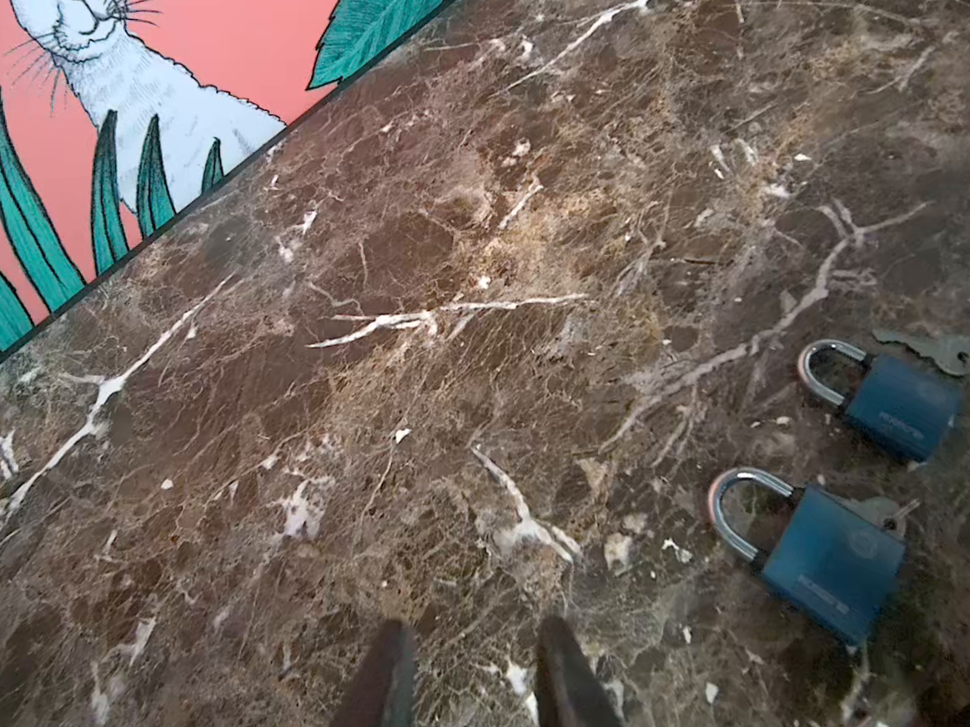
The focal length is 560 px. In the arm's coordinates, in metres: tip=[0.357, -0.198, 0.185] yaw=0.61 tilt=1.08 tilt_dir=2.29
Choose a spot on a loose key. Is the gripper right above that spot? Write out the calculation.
Loose key: pixel (933, 350)
Going straight down, the gripper lands at: (544, 704)
Gap right in the image ≈ 0.201 m
Gap up in the image ≈ 0.133 m
Image right, in the arm's axes = (cos(yaw), sin(yaw)) = (cos(0.61), sin(0.61)) = (0.820, 0.573)
Image up, in the arm's axes = (-sin(yaw), cos(yaw)) = (-0.573, 0.820)
Move = gap right × image right + gap up × image up = 0.201 × (0.820, 0.573) + 0.133 × (-0.573, 0.820) = (0.089, 0.224) m
Target = tip + move = (0.357, -0.198) + (0.089, 0.224) = (0.446, 0.026) m
Length of the move = √(0.089² + 0.224²) = 0.241 m
Lined up (within 0.02 m)? 0.241 ≥ 0.02, so no
